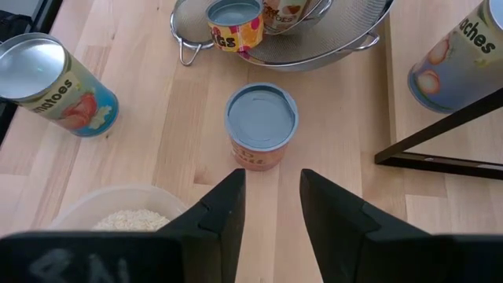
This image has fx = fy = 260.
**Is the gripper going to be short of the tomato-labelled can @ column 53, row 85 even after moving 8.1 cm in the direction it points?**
yes

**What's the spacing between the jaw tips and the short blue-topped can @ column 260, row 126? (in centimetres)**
about 11.6 cm

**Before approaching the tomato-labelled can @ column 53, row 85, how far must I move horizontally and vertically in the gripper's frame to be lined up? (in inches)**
left: 7.1 in, up: 1.0 in

